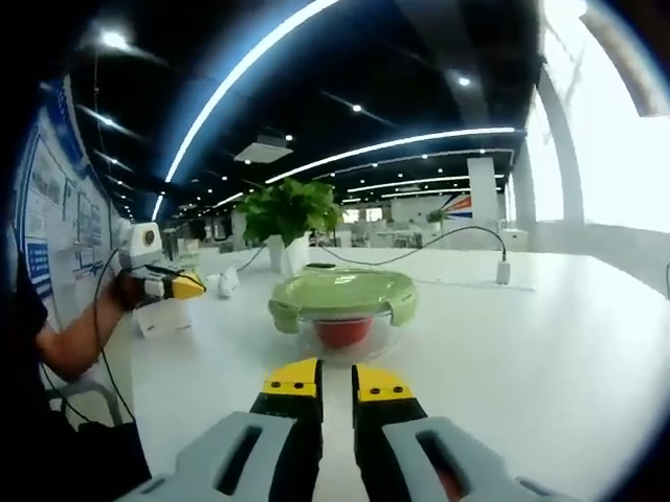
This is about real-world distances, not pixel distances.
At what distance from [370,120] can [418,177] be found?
2.565 meters

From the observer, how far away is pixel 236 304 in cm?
41.7

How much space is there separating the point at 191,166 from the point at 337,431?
5592mm

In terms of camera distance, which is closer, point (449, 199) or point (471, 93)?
point (471, 93)

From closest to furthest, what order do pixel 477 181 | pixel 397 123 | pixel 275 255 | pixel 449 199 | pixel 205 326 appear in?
1. pixel 205 326
2. pixel 275 255
3. pixel 397 123
4. pixel 477 181
5. pixel 449 199

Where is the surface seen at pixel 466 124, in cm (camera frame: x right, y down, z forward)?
(229.9, -256.7, 329.6)

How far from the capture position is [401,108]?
3023 millimetres

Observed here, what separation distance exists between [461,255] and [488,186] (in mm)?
4970

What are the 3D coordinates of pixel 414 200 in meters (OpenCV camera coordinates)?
(1.756, -1.506, 5.584)

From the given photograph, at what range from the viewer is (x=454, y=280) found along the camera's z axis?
497 mm

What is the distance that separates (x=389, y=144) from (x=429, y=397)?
469.9 cm

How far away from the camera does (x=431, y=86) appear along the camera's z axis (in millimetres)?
2395

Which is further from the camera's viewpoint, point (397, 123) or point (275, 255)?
point (397, 123)

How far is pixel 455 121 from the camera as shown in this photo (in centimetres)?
324.5

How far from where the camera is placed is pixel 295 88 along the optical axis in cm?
240.8

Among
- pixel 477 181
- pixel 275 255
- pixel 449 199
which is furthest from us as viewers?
pixel 449 199

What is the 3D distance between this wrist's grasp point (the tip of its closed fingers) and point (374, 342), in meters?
0.142

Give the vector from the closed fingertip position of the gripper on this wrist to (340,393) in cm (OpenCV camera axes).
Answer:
(-1.8, 6.5, 4.0)

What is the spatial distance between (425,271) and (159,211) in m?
7.124

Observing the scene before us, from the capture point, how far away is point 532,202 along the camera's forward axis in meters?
3.052

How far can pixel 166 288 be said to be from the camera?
9.56 inches

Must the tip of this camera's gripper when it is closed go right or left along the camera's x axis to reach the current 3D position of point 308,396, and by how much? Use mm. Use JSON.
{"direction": "left", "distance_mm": 27}

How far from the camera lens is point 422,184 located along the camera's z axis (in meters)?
5.478

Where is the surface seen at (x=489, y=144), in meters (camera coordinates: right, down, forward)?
(3.352, -2.661, 3.976)

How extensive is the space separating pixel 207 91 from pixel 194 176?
10.369ft

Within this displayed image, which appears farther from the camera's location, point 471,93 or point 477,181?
point 477,181

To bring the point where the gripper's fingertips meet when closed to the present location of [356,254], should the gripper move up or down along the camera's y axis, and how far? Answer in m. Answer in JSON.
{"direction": "up", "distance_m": 0.066}
